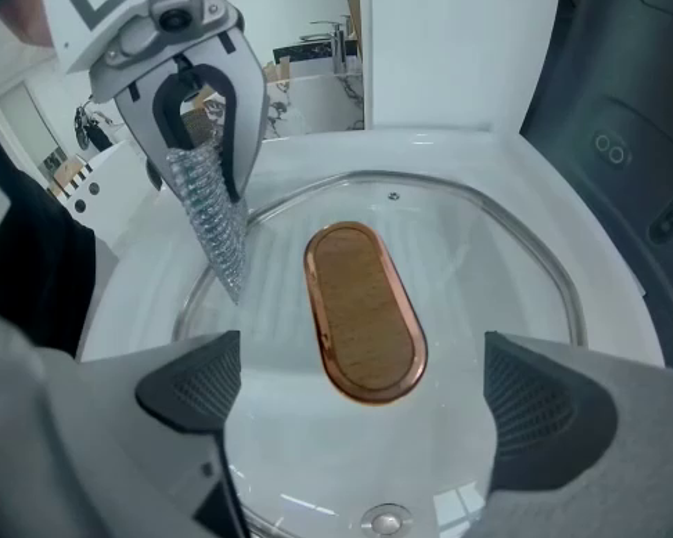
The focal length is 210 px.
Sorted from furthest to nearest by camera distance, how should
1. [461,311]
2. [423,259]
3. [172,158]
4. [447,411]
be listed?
[423,259] > [461,311] > [447,411] > [172,158]

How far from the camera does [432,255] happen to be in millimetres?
176

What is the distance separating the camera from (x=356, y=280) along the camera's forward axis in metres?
0.082

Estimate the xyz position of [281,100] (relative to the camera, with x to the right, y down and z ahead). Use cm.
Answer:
(-15.7, -43.9, 43.8)

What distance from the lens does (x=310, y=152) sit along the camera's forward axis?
0.721ft

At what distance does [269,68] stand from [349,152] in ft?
2.123

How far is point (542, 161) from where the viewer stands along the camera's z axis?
0.149 meters

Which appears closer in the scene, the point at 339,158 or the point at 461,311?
the point at 461,311

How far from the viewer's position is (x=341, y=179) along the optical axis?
20.3 cm

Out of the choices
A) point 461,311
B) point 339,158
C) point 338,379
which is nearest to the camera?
point 338,379

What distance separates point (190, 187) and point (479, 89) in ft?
1.094

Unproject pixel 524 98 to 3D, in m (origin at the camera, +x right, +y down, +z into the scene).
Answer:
(0.264, -0.230, 0.163)

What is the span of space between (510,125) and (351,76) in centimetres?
39.3

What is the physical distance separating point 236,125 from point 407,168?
170 millimetres

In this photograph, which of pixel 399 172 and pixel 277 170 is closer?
pixel 399 172

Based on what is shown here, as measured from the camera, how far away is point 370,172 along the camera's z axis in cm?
19.8

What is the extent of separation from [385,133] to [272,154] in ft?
0.468

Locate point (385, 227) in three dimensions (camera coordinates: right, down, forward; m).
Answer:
(0.048, -0.040, 0.197)

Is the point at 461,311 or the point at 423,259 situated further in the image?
the point at 423,259

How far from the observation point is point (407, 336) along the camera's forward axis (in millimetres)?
69

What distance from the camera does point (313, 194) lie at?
0.680 feet

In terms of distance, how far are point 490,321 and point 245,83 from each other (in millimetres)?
251

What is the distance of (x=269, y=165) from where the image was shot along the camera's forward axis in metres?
0.224
